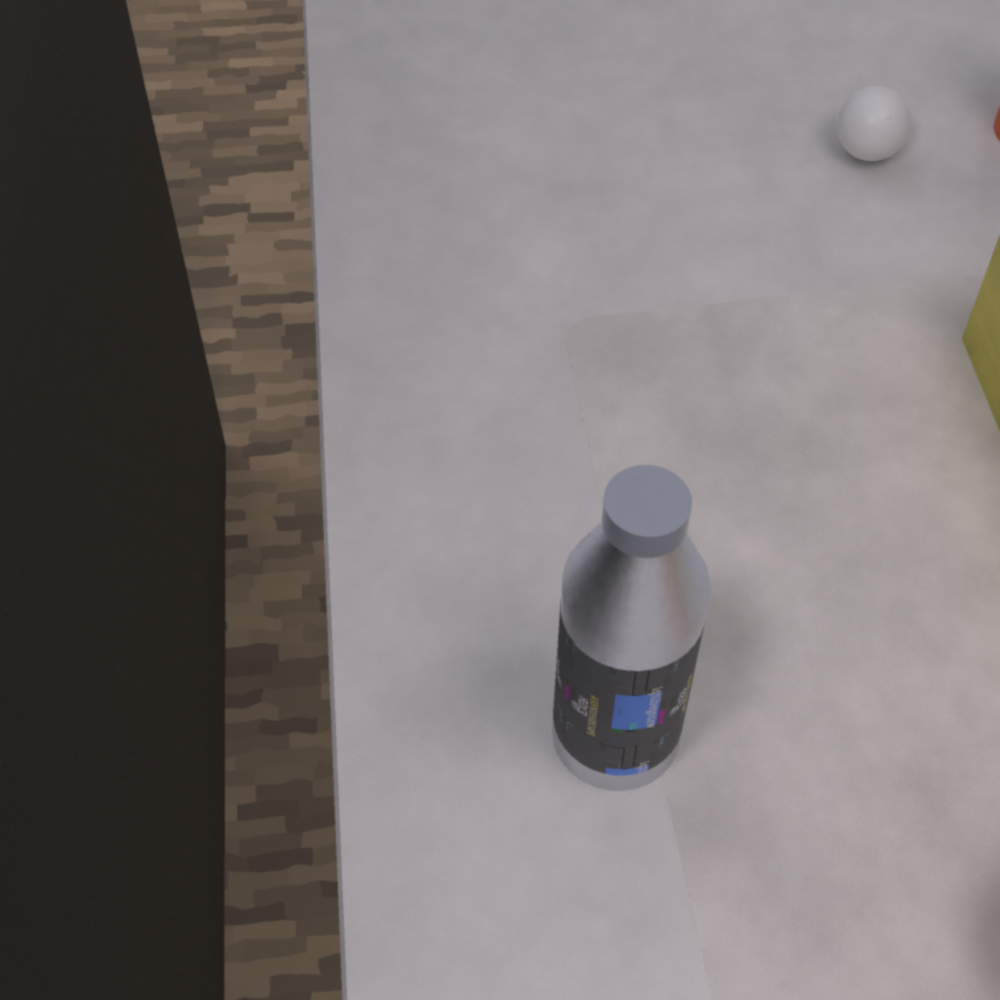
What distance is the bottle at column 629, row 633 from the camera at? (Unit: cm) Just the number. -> 56.6
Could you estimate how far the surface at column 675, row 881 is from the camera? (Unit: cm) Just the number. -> 64.4
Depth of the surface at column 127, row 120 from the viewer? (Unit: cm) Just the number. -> 113.6
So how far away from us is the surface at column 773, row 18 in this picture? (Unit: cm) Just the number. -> 95.7
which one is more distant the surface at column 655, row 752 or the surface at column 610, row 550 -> surface at column 655, row 752
